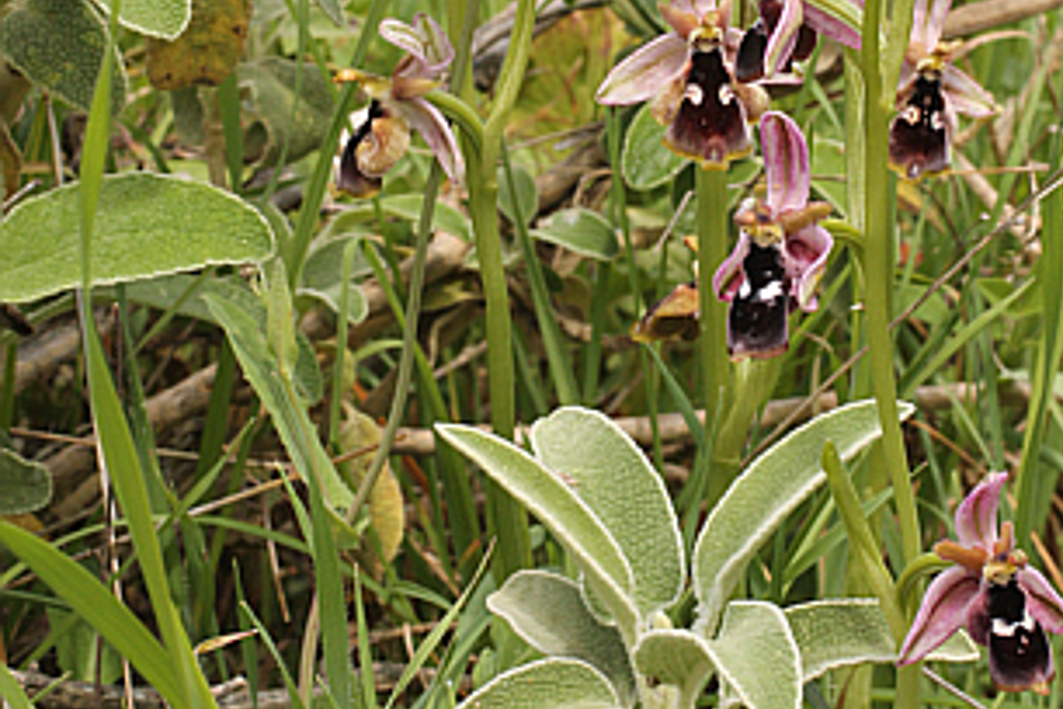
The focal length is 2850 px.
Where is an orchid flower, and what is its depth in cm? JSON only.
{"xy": [772, 248], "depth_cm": 34.2}
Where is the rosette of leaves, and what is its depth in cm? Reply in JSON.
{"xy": [693, 696], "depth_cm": 35.8}
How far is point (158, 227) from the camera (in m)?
0.37
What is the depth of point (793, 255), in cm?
34.2
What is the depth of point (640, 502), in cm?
37.2
